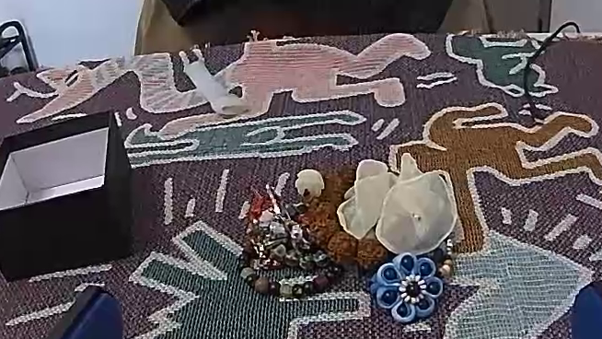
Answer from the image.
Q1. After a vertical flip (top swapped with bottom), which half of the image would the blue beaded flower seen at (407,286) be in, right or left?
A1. Right.

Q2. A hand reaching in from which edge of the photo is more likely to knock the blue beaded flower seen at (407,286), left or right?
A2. Right.

